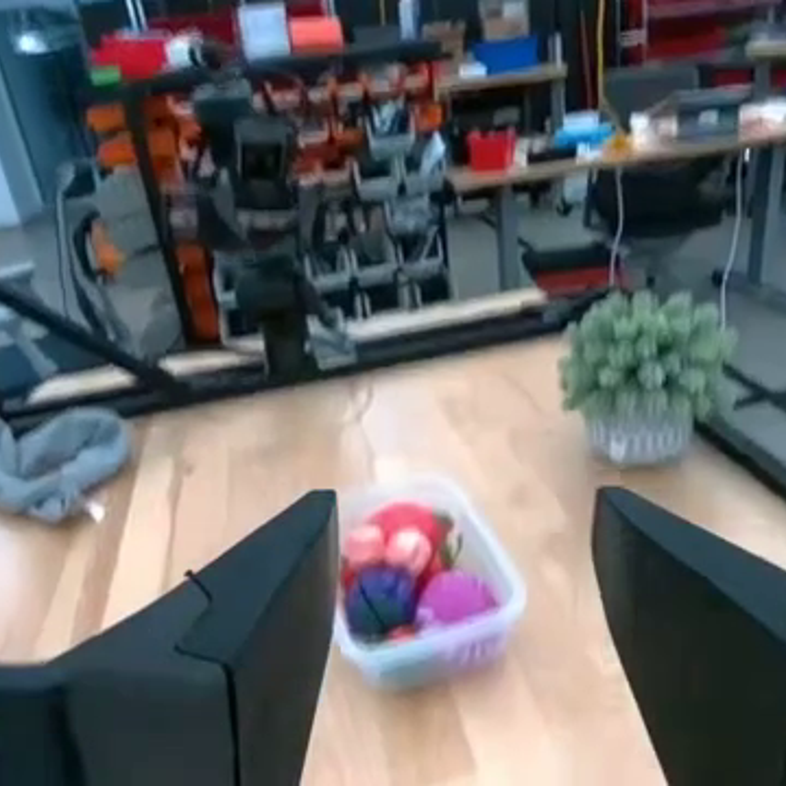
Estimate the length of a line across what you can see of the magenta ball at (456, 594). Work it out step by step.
Real size ≈ 4.6 cm
Edges: (418, 609), (486, 584)
Size in pixels = sqrt((486 - 418)^2 + (609 - 584)^2) = 72 px
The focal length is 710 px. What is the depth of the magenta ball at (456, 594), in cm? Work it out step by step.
Depth = focal length * real size / size in pixels = 710 * 4.6 / 72 = 45.4 cm
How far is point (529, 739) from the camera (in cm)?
40.0
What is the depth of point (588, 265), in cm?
305.1
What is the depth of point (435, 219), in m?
2.445
